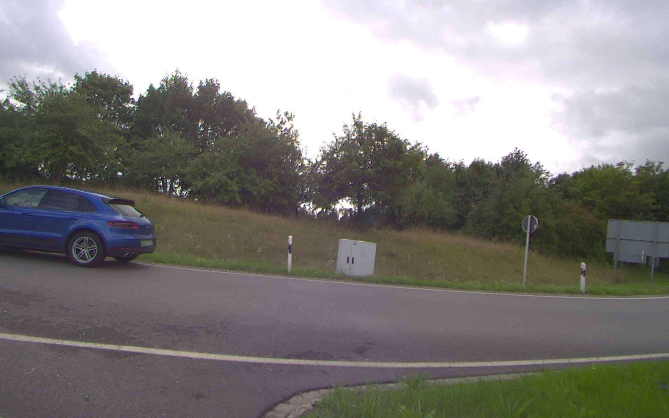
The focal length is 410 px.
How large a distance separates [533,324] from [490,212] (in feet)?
88.7

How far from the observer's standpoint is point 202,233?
56.5 feet

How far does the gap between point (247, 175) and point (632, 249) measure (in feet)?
86.3

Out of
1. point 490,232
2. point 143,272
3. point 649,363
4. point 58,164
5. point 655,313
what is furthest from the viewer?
point 490,232

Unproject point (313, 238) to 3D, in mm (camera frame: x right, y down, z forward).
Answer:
(-972, 1294, 18551)

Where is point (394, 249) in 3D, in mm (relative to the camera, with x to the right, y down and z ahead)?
(2780, 1801, 19250)

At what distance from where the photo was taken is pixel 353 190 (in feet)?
71.9

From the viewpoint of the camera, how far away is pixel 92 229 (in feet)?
27.3

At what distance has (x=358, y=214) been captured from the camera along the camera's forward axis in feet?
77.1

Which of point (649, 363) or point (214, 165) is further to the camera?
point (214, 165)

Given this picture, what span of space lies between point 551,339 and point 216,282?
6371mm

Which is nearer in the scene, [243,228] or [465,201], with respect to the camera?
[243,228]

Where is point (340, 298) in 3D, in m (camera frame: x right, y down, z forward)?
(0.12, 1.76, 8.40)

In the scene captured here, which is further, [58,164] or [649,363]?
[58,164]

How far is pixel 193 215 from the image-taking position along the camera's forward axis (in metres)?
18.5

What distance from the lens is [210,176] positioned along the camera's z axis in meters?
26.5

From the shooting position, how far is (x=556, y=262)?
2680cm

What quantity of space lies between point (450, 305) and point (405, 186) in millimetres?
13367

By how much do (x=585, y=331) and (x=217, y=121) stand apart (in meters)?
34.1

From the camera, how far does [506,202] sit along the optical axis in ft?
104

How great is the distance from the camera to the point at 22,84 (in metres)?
22.8

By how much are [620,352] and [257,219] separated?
52.4 ft

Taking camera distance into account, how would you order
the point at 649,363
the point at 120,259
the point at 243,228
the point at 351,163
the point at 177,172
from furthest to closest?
the point at 177,172
the point at 351,163
the point at 243,228
the point at 120,259
the point at 649,363
